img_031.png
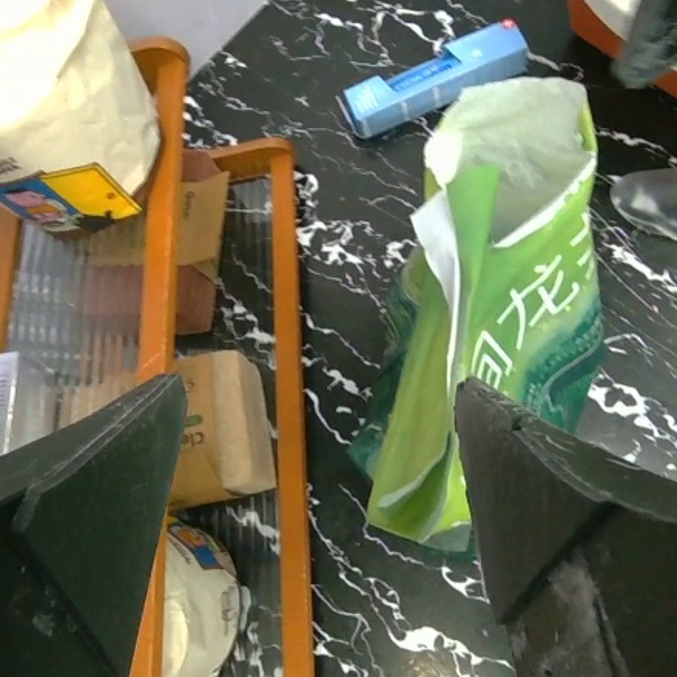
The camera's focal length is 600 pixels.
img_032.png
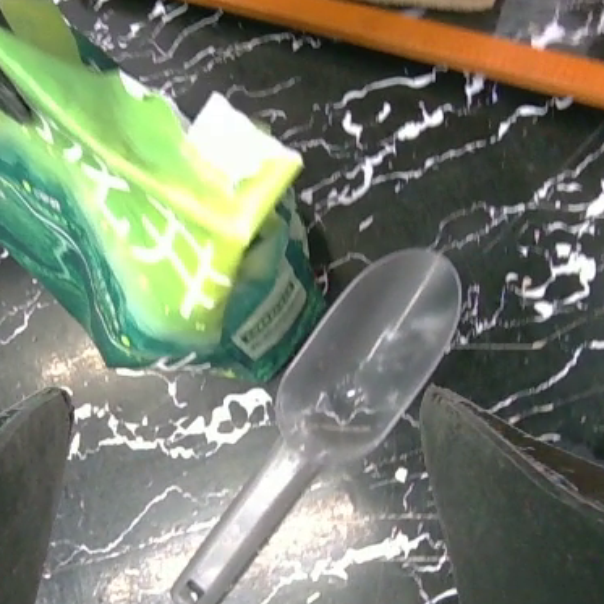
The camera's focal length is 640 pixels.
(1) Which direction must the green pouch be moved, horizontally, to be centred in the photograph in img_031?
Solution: left
